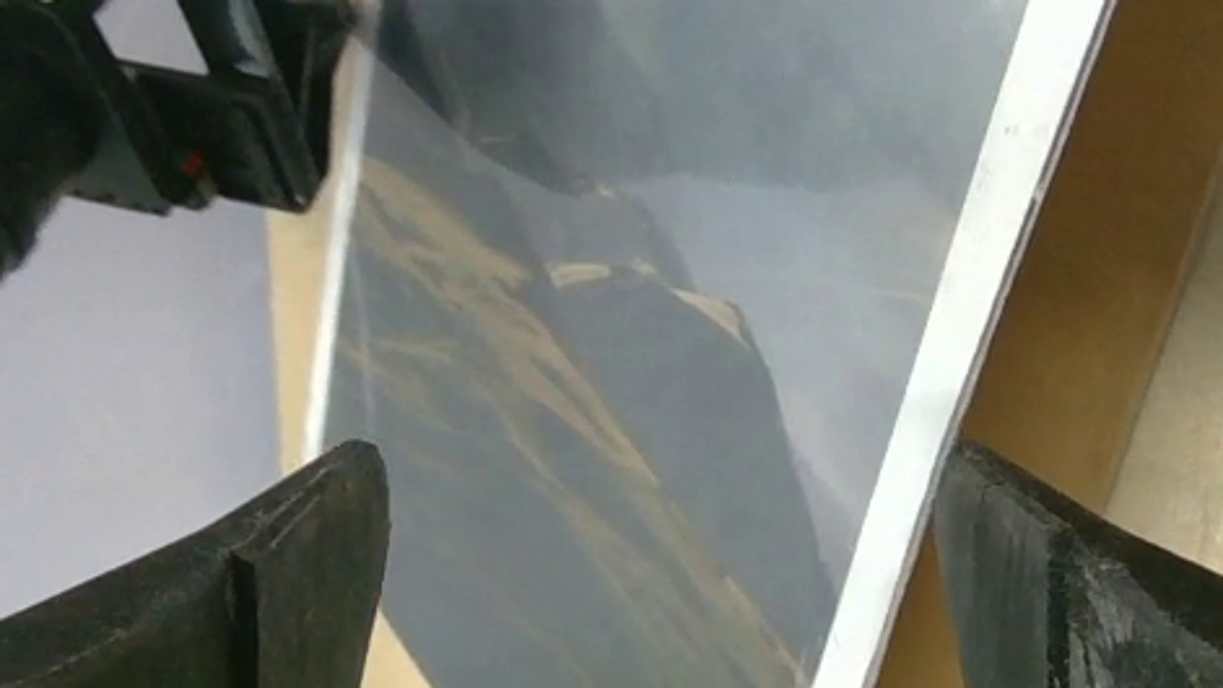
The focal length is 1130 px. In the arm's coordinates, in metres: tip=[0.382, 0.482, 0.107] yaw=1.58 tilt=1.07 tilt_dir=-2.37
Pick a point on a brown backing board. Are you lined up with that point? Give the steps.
Brown backing board: pixel (1091, 299)
Going straight down, the gripper lands at: (1037, 376)
Error right in the picture ≈ 0.009 m
Error up in the picture ≈ 0.015 m
Picture right, in the arm's axes = (cos(yaw), sin(yaw)) = (cos(1.58), sin(1.58)) = (-0.009, 1.000)
Picture up, in the arm's axes = (-sin(yaw), cos(yaw)) = (-1.000, -0.009)
Move = error right × picture right + error up × picture up = 0.009 × (-0.009, 1.000) + 0.015 × (-1.000, -0.009) = (-0.015, 0.009) m
New position = tip + move = (0.382, 0.482) + (-0.015, 0.009) = (0.367, 0.491) m
Distance to move = √((-0.015)² + 0.009²) = 0.017 m
Lined up (within 0.02 m)? 0.017 < 0.02, so yes
